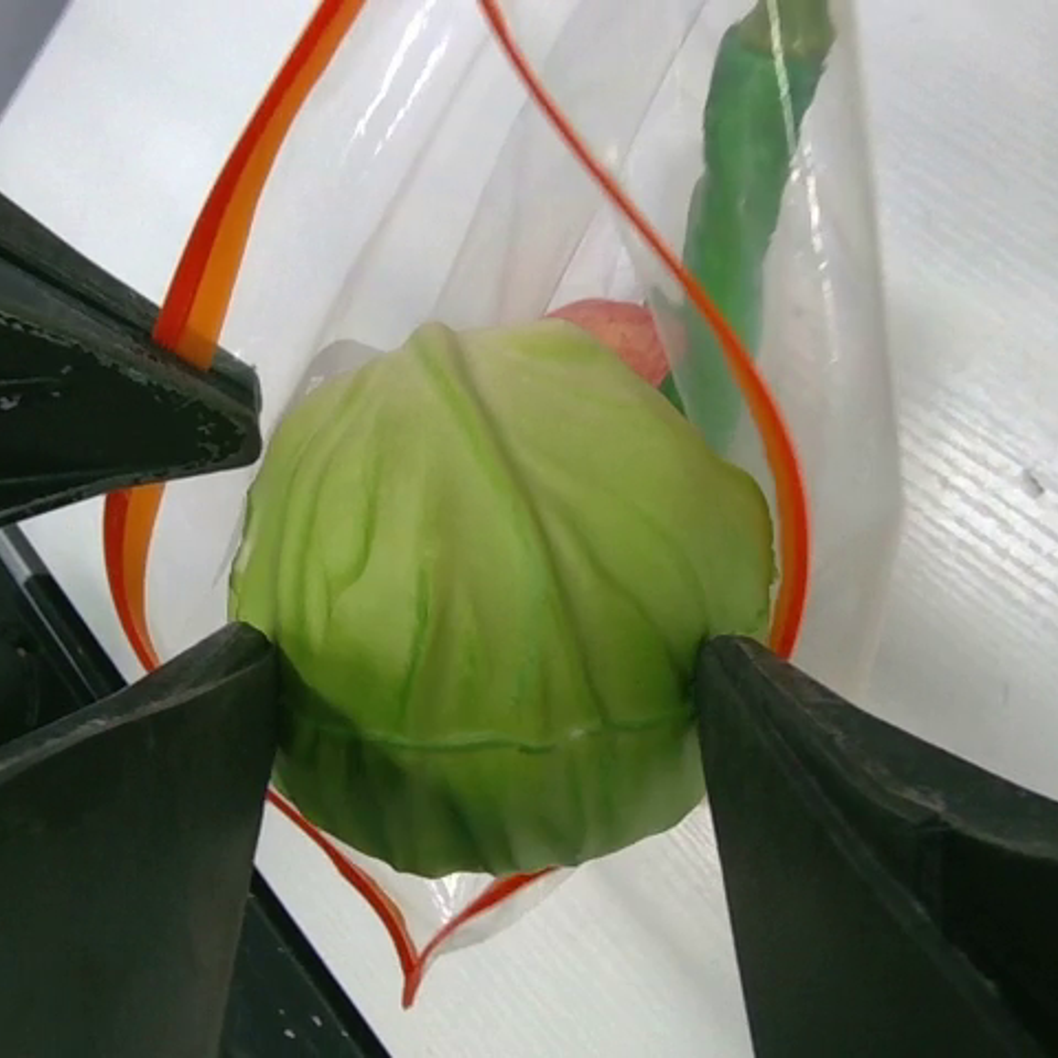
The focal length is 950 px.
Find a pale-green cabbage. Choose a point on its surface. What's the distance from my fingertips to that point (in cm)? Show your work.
Where the fingertips would meet: pixel (488, 642), depth: about 14.9 cm
Pale-green cabbage: pixel (503, 585), depth: about 12.9 cm
Forward = object depth - fingertip depth = 12.9 - 14.9 = -2.0 cm
Right of the fingertips: about 0.2 cm
Down from the fingertips: about -1.0 cm
Total distance = sqrt(forward^2 + right^2 + down^2) = sqrt((-2.0)^2 + 0.2^2 + (-1.0)^2) = 2.2 cm
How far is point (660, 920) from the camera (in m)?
0.319
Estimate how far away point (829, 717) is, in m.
0.102
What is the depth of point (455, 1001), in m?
0.350
